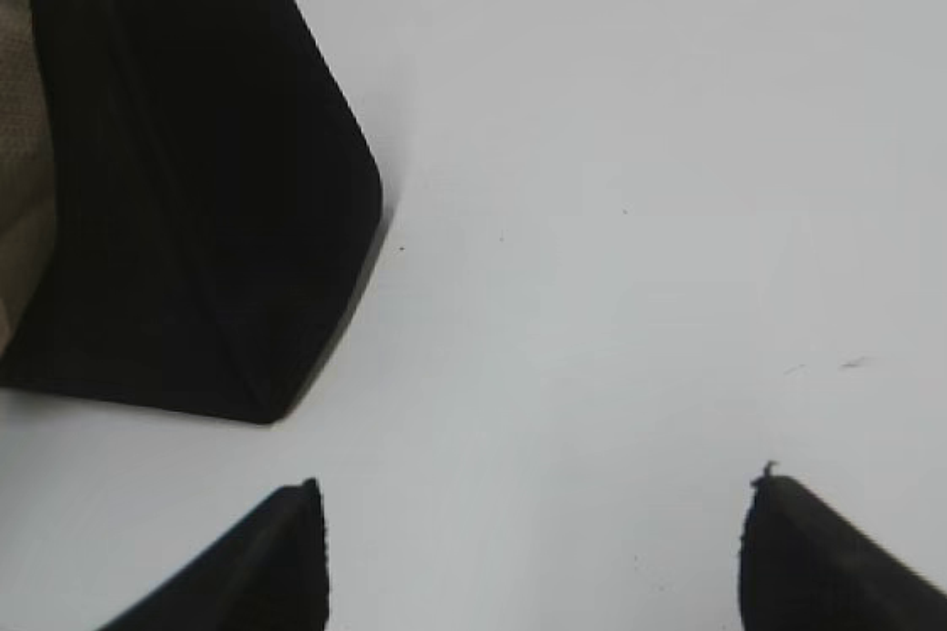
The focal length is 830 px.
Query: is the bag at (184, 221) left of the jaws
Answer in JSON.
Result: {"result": true}
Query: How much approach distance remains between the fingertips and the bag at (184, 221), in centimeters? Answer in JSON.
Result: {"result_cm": 21.5}
